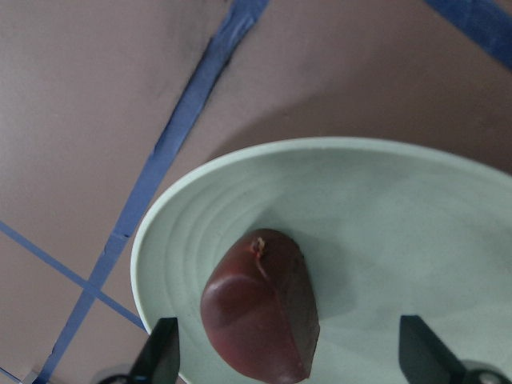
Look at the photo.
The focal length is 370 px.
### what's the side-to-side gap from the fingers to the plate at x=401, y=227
4.2 centimeters right.

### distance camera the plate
14.1 centimeters.

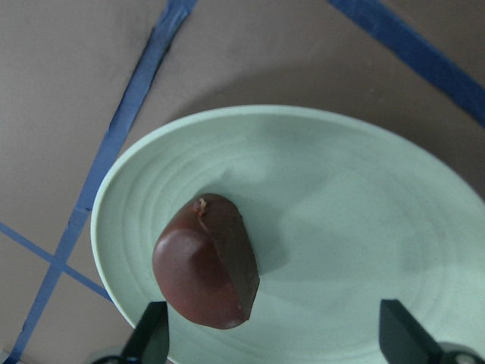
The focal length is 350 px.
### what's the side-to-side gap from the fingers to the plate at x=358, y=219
4.1 centimeters right.

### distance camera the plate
16.4 centimeters.

